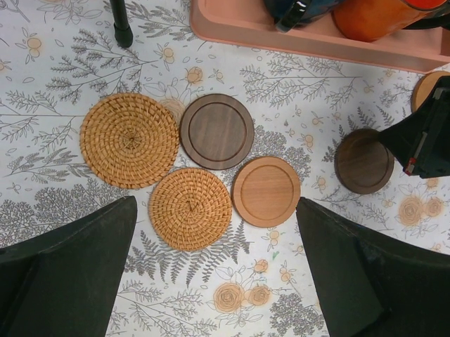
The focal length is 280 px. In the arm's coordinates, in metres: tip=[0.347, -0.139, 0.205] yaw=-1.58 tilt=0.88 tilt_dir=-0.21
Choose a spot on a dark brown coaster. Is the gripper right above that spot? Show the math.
Dark brown coaster: at (216, 129)
Where the gripper would land: (182, 183)
Error right in the image ≈ 0.038 m
Error up in the image ≈ 0.063 m
Image right, in the arm's axes = (cos(yaw), sin(yaw)) = (cos(-1.58), sin(-1.58)) = (-0.009, -1.000)
Image up, in the arm's axes = (-sin(yaw), cos(yaw)) = (1.000, -0.009)
Move = error right * image right + error up * image up = 0.038 * (-0.009, -1.000) + 0.063 * (1.000, -0.009) = (0.063, -0.039) m
New position = tip + move = (0.347, -0.139) + (0.063, -0.039) = (0.410, -0.178) m
Length of the move = sqrt(0.063^2 + (-0.039)^2) = 0.074 m
Lined up (within 0.02 m)? 0.074 >= 0.02, so no
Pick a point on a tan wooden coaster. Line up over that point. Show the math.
Tan wooden coaster: at (266, 186)
Where the gripper would land: (182, 183)
Error right in the image ≈ 0.103 m
Error up in the image ≈ -0.004 m
Image right, in the arm's axes = (cos(yaw), sin(yaw)) = (cos(-1.58), sin(-1.58)) = (-0.009, -1.000)
Image up, in the arm's axes = (-sin(yaw), cos(yaw)) = (1.000, -0.009)
Move = error right * image right + error up * image up = 0.103 * (-0.009, -1.000) + (-0.004) * (1.000, -0.009) = (-0.005, -0.103) m
New position = tip + move = (0.347, -0.139) + (-0.005, -0.103) = (0.342, -0.242) m
Length of the move = sqrt((-0.005)^2 + (-0.103)^2) = 0.103 m
Lined up before the move (within 0.02 m)? 0.103 >= 0.02, so no
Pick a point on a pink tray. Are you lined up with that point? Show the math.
Pink tray: at (242, 22)
Where the gripper would land: (182, 183)
Error right in the image ≈ 0.058 m
Error up in the image ≈ 0.175 m
Image right, in the arm's axes = (cos(yaw), sin(yaw)) = (cos(-1.58), sin(-1.58)) = (-0.009, -1.000)
Image up, in the arm's axes = (-sin(yaw), cos(yaw)) = (1.000, -0.009)
Move = error right * image right + error up * image up = 0.058 * (-0.009, -1.000) + 0.175 * (1.000, -0.009) = (0.174, -0.060) m
New position = tip + move = (0.347, -0.139) + (0.174, -0.060) = (0.521, -0.199) m
Length of the move = sqrt(0.174^2 + (-0.060)^2) = 0.184 m
Lined up (within 0.02 m)? 0.184 >= 0.02, so no
